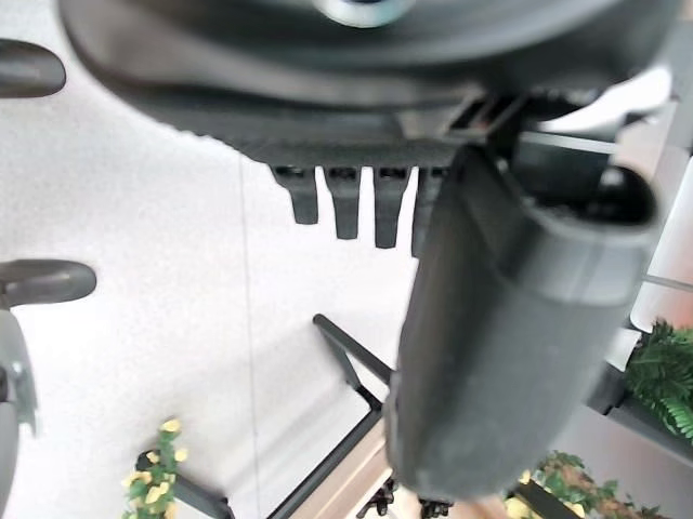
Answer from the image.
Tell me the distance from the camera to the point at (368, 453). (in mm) About 500 millimetres.
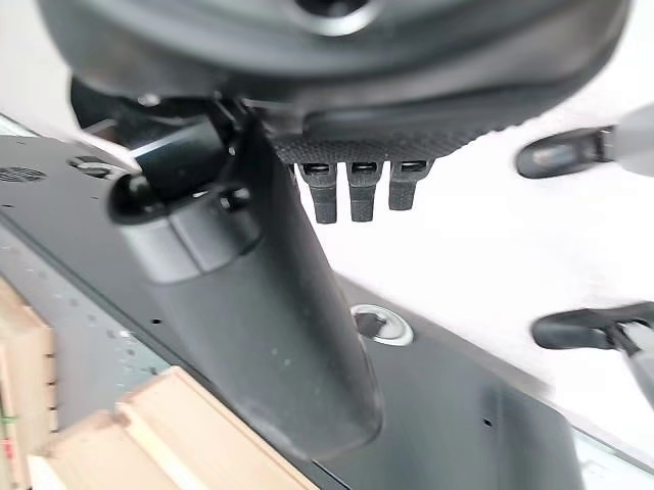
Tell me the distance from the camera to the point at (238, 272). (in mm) About 58 millimetres.
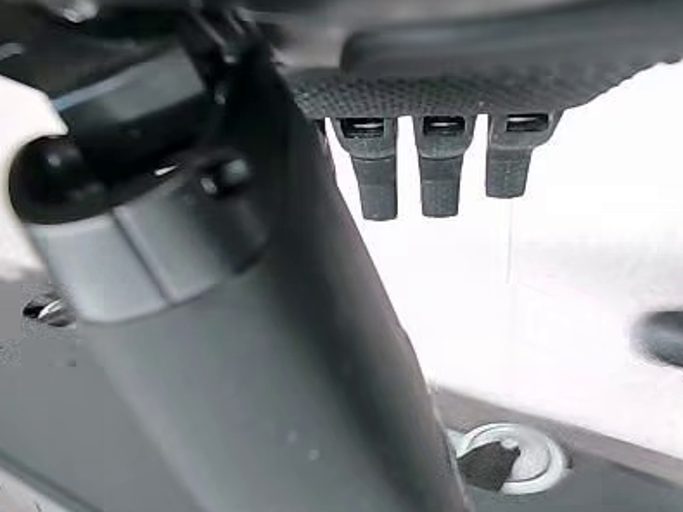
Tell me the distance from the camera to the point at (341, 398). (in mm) About 65 millimetres.
